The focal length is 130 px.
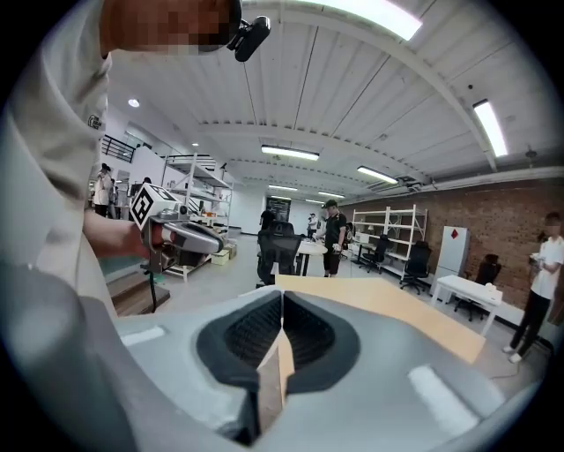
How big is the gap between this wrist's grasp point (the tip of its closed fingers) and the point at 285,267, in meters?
1.69

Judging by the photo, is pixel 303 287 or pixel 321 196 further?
pixel 321 196

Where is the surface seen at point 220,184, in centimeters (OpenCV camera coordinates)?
(-168.1, -109.1, 331.5)

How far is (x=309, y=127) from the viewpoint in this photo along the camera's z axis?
2189 mm

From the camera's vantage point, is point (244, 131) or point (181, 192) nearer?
point (181, 192)

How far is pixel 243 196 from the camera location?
536.5cm

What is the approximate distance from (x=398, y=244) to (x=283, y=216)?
4.48 metres

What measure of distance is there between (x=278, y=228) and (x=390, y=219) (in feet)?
15.35

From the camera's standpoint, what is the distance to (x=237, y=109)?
183.3cm

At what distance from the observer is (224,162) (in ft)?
12.92

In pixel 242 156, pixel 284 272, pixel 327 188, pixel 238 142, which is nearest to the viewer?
pixel 284 272

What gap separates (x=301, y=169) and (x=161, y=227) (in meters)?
4.73

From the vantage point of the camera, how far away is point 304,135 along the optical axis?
2339mm

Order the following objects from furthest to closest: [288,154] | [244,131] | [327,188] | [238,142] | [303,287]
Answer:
1. [327,188]
2. [238,142]
3. [288,154]
4. [244,131]
5. [303,287]

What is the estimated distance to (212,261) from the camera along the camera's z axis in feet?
9.23

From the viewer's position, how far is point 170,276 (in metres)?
1.82

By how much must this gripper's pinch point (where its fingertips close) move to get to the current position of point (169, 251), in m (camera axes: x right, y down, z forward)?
(-0.211, -0.003, 0.101)

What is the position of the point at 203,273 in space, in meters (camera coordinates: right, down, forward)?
(-1.561, 0.934, 2.289)

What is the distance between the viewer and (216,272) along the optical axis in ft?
8.02

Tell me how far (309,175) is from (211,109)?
3.53 meters

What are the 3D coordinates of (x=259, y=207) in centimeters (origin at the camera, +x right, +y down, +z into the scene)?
(-98.8, -73.6, 550.4)

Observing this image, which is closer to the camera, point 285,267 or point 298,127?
point 285,267

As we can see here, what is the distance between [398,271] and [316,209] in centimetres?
379.2

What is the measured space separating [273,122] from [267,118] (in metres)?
0.16

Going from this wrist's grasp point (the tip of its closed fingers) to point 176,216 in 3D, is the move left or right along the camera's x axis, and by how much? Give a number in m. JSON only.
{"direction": "left", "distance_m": 0.199}

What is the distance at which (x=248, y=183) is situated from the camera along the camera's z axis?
205.75 inches

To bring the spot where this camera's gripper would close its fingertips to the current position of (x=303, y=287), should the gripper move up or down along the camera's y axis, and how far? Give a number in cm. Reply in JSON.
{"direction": "down", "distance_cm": 37.4}
